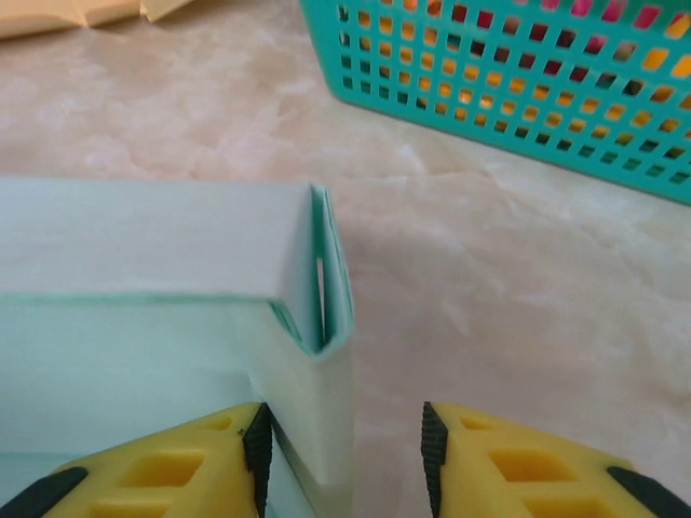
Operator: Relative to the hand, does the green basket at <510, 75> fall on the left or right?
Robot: right
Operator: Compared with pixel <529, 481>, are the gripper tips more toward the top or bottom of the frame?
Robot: top
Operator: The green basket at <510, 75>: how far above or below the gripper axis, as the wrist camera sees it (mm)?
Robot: 67 mm up
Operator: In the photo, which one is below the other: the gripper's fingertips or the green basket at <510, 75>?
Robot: the gripper's fingertips
